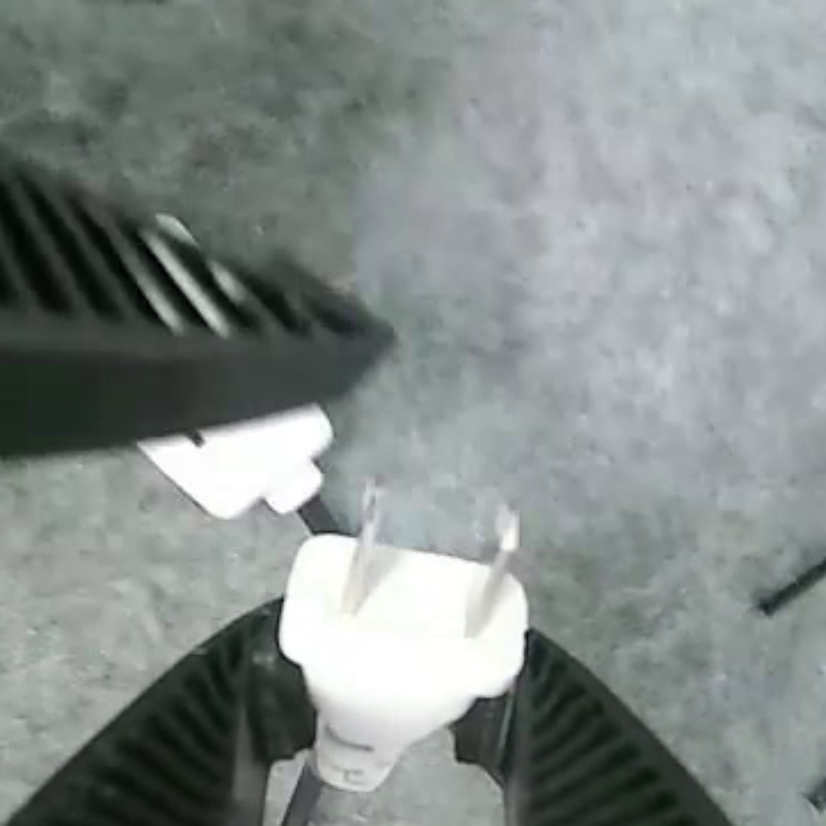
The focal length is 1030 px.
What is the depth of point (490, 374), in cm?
21.2
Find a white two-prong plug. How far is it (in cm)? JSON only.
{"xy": [401, 634], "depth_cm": 11.1}
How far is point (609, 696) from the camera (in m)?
0.111
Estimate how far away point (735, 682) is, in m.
0.244
